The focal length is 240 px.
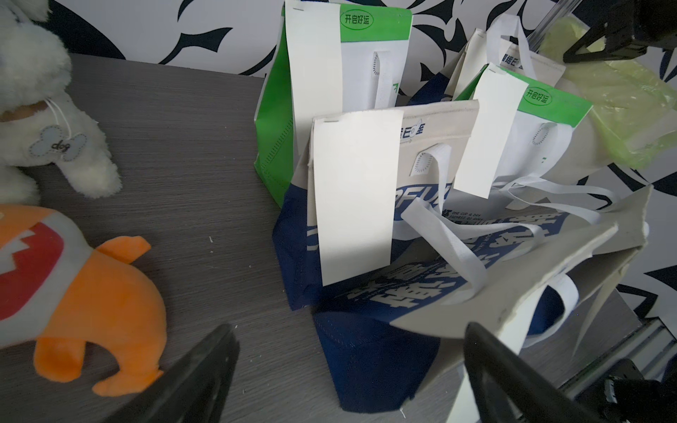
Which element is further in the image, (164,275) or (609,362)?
(609,362)

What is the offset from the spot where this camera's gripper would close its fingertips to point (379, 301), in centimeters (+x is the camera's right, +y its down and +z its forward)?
(3.2, 3.4, 12.4)

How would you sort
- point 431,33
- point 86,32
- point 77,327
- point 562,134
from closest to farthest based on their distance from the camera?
1. point 77,327
2. point 562,134
3. point 86,32
4. point 431,33

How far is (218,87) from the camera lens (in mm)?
489

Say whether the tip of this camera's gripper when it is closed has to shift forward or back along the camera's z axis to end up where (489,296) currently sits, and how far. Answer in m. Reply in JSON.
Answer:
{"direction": "forward", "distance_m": 0.049}

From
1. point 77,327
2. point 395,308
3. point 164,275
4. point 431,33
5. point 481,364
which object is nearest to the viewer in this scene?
point 481,364

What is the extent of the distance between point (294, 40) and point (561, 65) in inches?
17.39

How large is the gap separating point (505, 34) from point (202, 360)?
0.49m

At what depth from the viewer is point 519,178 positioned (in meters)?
0.36

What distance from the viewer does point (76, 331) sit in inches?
8.39

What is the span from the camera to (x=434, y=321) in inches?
5.67

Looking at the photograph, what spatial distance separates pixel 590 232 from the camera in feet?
0.59

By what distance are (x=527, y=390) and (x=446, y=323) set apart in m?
0.08

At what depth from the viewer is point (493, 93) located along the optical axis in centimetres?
27.6

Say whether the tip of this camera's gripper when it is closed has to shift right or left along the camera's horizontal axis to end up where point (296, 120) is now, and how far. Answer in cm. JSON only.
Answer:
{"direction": "left", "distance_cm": 5.3}

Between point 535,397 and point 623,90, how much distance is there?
556 mm

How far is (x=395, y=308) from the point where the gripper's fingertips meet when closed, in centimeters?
10.6

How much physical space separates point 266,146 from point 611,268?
1.305 ft

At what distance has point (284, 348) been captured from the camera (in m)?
0.30

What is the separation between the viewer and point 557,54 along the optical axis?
0.40 metres

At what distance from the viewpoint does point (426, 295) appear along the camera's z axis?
0.671 ft

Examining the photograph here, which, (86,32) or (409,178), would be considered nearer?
(409,178)

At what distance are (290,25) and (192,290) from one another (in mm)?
305

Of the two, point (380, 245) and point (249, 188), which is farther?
point (249, 188)

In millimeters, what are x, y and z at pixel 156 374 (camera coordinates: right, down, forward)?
(-192, 163, 241)

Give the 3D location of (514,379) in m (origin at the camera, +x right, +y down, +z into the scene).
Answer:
(0.048, 0.047, 0.068)

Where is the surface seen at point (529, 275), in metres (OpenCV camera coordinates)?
(0.113, 0.042, 0.145)
